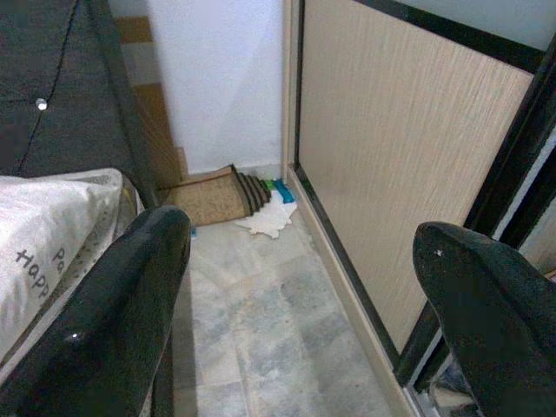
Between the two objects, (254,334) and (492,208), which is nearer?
(492,208)

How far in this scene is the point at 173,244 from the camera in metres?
0.086

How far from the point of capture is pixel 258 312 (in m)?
0.919

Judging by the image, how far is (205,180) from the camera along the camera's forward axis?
47.62 inches

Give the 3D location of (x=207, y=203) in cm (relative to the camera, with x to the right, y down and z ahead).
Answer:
(-23.2, -1.2, 113.7)

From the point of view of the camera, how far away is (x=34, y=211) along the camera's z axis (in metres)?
0.479

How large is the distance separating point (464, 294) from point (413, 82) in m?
0.535

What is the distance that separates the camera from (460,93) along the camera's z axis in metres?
0.453

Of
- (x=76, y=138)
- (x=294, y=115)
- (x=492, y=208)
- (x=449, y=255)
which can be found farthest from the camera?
(x=294, y=115)

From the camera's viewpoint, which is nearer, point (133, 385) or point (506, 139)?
point (133, 385)

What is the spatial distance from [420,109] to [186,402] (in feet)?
2.406

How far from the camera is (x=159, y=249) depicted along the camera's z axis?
0.077m

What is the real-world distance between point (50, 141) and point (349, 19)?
2.124ft

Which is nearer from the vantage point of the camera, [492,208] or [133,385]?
[133,385]

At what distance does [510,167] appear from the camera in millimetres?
398

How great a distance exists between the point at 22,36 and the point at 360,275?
814 mm

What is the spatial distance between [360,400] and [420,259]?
784 mm

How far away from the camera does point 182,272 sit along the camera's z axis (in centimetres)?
9.6

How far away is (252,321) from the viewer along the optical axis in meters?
0.899

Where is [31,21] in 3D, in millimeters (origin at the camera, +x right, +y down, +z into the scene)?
(-415, -312, 593)

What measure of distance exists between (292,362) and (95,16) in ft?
2.649

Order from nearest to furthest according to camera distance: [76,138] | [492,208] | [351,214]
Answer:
[492,208] < [76,138] < [351,214]

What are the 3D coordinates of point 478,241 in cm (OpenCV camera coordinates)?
(4.6, 0.8, 8.1)
